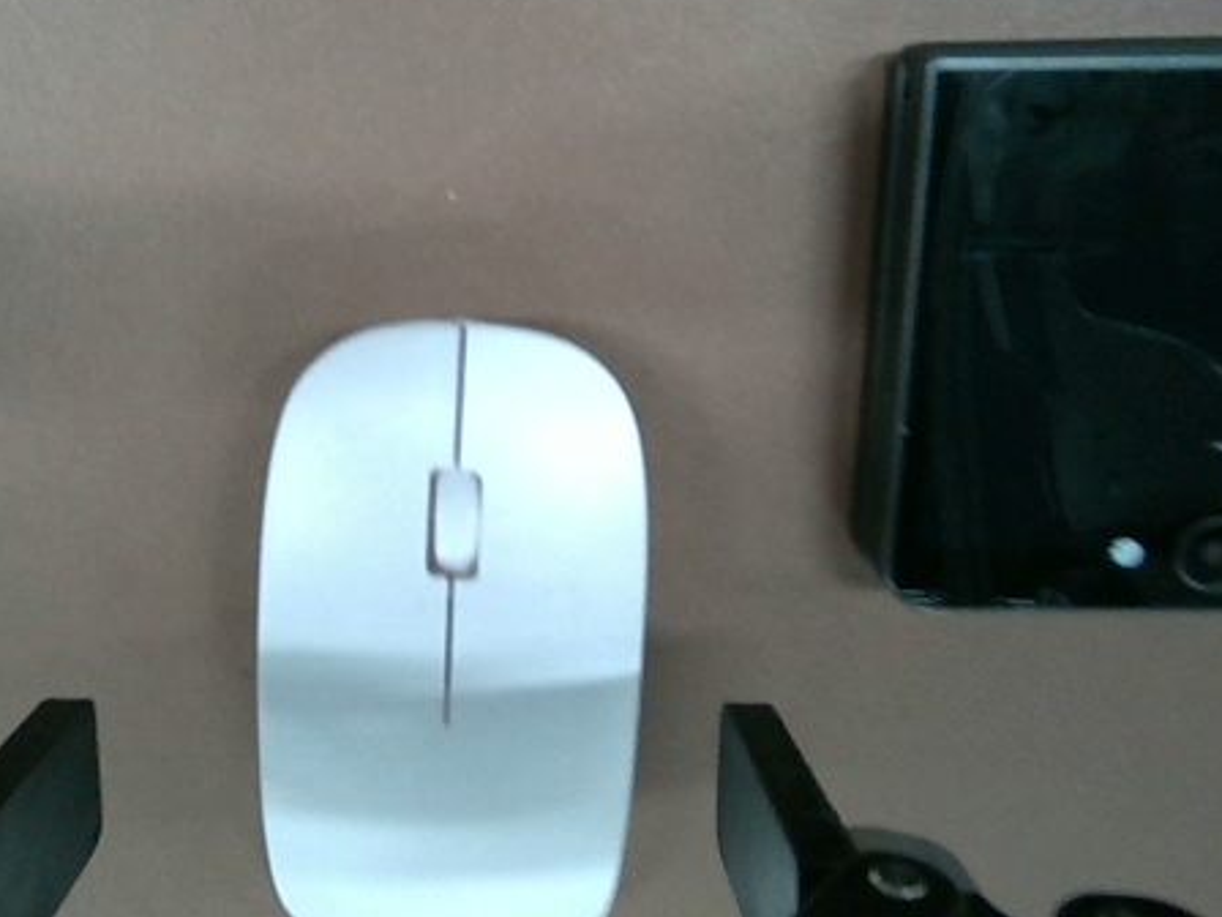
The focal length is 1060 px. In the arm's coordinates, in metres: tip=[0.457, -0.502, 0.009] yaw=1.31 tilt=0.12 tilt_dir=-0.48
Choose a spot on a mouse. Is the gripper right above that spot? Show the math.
Mouse: pixel (454, 637)
Going straight down, the gripper lands at: (408, 763)
Gap right in the picture ~ 0.008 m
Gap up in the picture ~ 0.026 m
Picture right, in the arm's axes = (cos(yaw), sin(yaw)) = (cos(1.31), sin(1.31)) = (0.258, 0.966)
Picture up, in the arm's axes = (-sin(yaw), cos(yaw)) = (-0.966, 0.258)
Move = gap right * picture right + gap up * picture up = 0.008 * (0.258, 0.966) + 0.026 * (-0.966, 0.258) = (-0.023, 0.014) m
Goal = tip + move = (0.457, -0.502) + (-0.023, 0.014) = (0.434, -0.488) m
Length of the move = sqrt((-0.023)**2 + 0.014**2) = 0.027 m
Lined up (within 0.02 m)? 0.027 >= 0.02, so no
